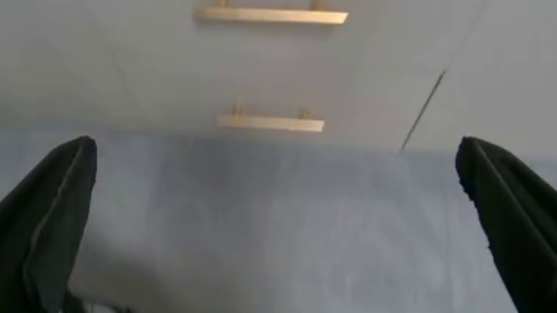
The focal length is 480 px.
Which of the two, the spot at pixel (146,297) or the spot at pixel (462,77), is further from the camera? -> That's the spot at pixel (146,297).
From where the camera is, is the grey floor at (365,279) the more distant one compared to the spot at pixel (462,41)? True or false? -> true
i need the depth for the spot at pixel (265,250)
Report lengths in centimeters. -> Around 78.6 cm.
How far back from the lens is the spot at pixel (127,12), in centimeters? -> Roughly 48.5 cm.
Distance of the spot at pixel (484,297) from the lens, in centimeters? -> Around 78.3 cm.
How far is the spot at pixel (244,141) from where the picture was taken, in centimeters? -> Depth: 85.6 cm.
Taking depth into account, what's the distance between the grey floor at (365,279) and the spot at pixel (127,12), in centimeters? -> Looks like 54.0 cm.
